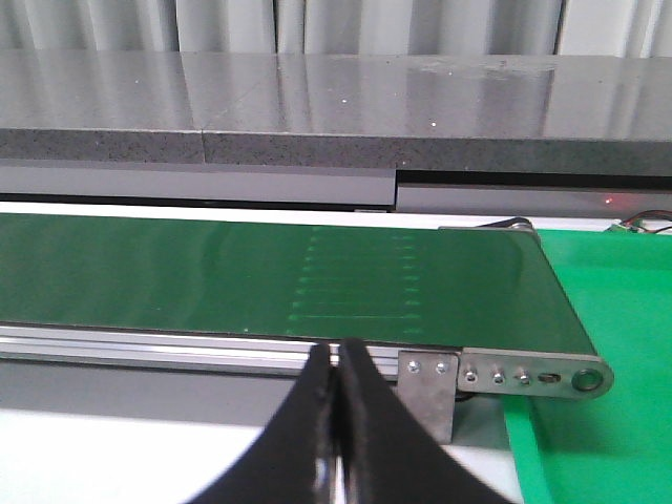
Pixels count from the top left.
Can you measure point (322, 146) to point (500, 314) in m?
0.327
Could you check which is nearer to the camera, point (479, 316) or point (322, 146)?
point (479, 316)
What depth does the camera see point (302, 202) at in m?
0.625
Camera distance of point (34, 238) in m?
0.416
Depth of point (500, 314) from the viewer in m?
0.313
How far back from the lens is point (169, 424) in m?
0.338
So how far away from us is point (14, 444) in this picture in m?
0.324
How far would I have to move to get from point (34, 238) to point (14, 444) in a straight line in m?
0.164
